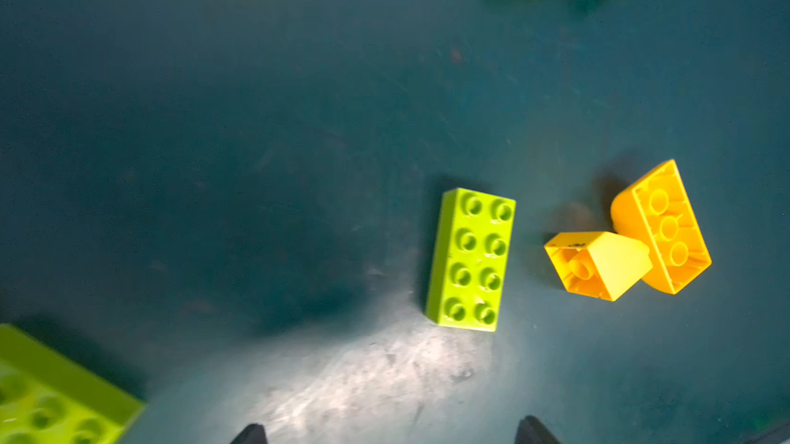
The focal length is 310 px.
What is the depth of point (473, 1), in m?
0.166
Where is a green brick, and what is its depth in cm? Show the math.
Location: (475, 214)
Opposite edges: (434, 254), (505, 264)
Apparent size = √((505 - 434)² + (264 - 254)²) = 72 px
Actual size ≈ 3.6 cm
Distance = focal length · actual size / apparent size = 310 · 3.6 / 72 = 15.5 cm
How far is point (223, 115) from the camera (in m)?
0.143
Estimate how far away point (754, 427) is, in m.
0.234
